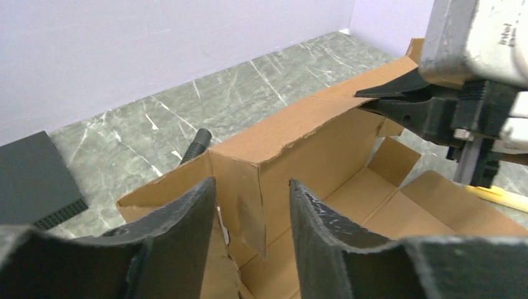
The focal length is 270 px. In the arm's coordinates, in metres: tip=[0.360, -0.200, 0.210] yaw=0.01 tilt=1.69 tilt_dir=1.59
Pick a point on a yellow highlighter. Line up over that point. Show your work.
Yellow highlighter: pixel (497, 192)
Going straight down, the gripper lands at: (252, 195)
Gap right in the image: about 0.346 m
Gap up in the image: about 0.141 m
Image right, in the arm's axes = (cos(yaw), sin(yaw)) = (cos(0.01), sin(0.01)) = (1.000, 0.010)
Image up, in the arm's axes = (-sin(yaw), cos(yaw)) = (-0.010, 1.000)
Move = gap right * image right + gap up * image up = 0.346 * (1.000, 0.010) + 0.141 * (-0.010, 1.000) = (0.345, 0.144) m
New position = tip + move = (0.360, -0.200) + (0.345, 0.144) = (0.705, -0.056) m
Length of the move = sqrt(0.345^2 + 0.144^2) = 0.374 m
Lined up before the move (within 0.02 m)? 0.374 >= 0.02, so no
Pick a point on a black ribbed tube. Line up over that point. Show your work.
Black ribbed tube: pixel (198, 146)
Going straight down, the gripper lands at: (252, 195)
Gap right in the image: about -0.086 m
Gap up in the image: about 0.198 m
Image right, in the arm's axes = (cos(yaw), sin(yaw)) = (cos(0.01), sin(0.01)) = (1.000, 0.010)
Image up, in the arm's axes = (-sin(yaw), cos(yaw)) = (-0.010, 1.000)
Move = gap right * image right + gap up * image up = -0.086 * (1.000, 0.010) + 0.198 * (-0.010, 1.000) = (-0.088, 0.197) m
New position = tip + move = (0.360, -0.200) + (-0.088, 0.197) = (0.272, -0.003) m
Length of the move = sqrt((-0.088)^2 + 0.197^2) = 0.216 m
Lined up before the move (within 0.02 m)? 0.216 >= 0.02, so no
